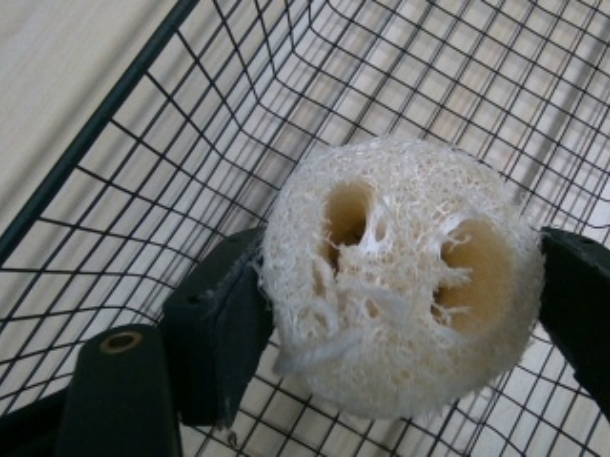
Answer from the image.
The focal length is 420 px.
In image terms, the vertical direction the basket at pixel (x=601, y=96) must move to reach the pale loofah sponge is down.
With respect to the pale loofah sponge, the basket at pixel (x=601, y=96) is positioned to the right in the frame.
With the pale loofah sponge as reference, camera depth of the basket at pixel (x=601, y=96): farther.
